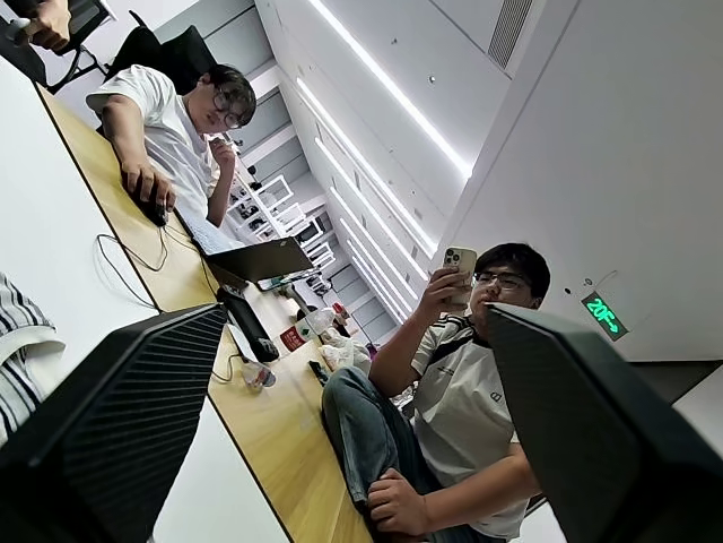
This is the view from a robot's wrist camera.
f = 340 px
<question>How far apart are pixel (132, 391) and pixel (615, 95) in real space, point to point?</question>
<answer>223.7 cm</answer>
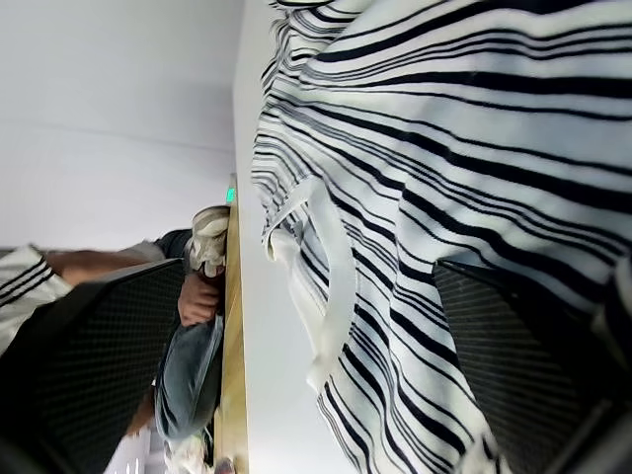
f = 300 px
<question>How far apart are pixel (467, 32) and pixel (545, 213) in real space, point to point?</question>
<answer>7.5 cm</answer>
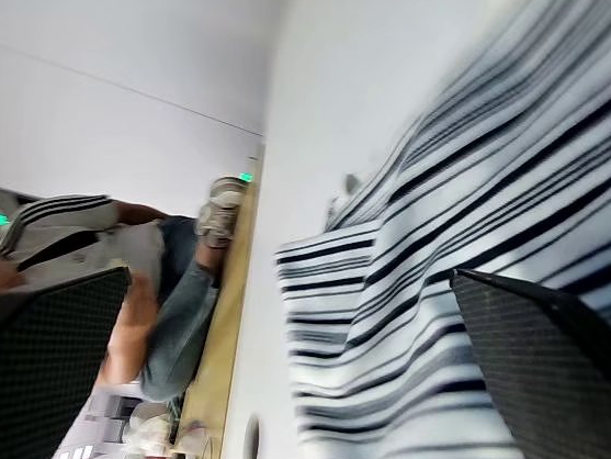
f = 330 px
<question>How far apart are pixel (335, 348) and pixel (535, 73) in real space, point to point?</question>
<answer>15.6 cm</answer>
